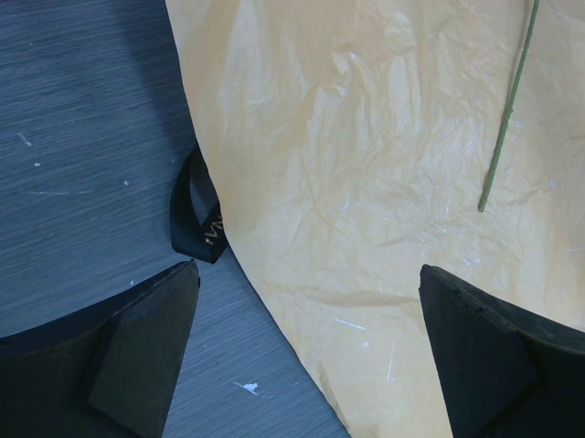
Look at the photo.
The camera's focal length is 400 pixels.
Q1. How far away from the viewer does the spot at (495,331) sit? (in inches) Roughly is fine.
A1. 3 in or so.

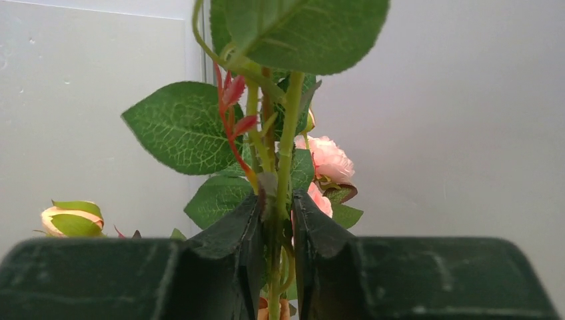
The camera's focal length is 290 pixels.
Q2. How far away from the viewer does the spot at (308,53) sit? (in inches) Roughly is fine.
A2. 3 in or so.

